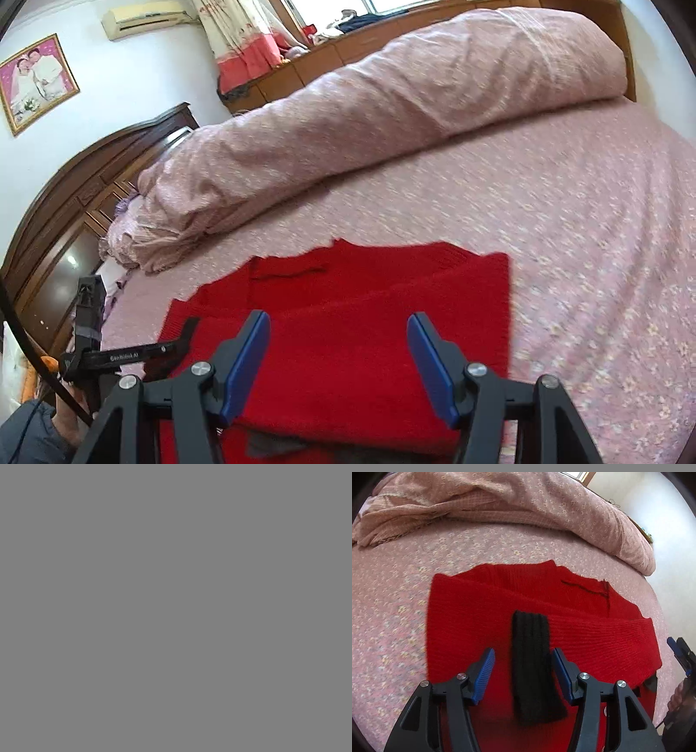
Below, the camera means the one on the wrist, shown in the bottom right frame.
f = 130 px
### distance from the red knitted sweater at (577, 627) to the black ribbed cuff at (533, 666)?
7.2 centimeters

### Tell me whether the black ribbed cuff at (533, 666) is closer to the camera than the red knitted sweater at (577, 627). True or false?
true

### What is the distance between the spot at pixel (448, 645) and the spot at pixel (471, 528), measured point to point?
22.1 centimeters

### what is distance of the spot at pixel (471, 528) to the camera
19.9 centimeters

